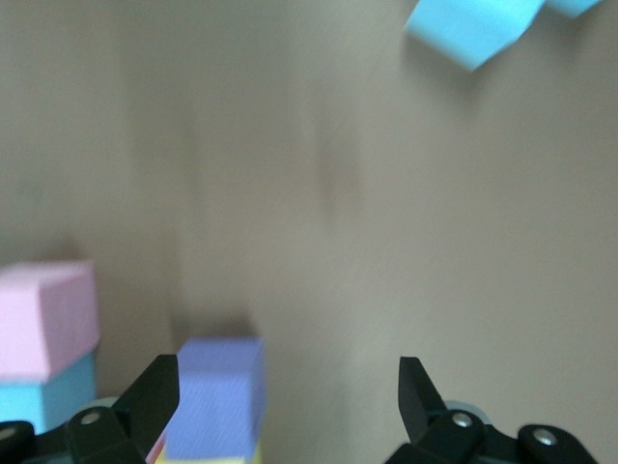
How far should I advance the hand so its fingertips are level with the pink block near [48, 299]?
Options: 6 inches | 12 inches | 24 inches | 3 inches
Answer:
3 inches
How much left-right adjustment before the fingers are lined up with the purple block near [215, 422]?
Options: right by 2 inches | left by 2 inches
Answer:
left by 2 inches
In which lateral direction, left or right, does the pink block near [48, 299] sit relative to the gripper?
Options: right | left
Answer:
left
Report the distance the purple block near [215, 422] lies ahead of the fingertips along the gripper's heading.
Options: 1 inch | 3 inches
Answer:
3 inches
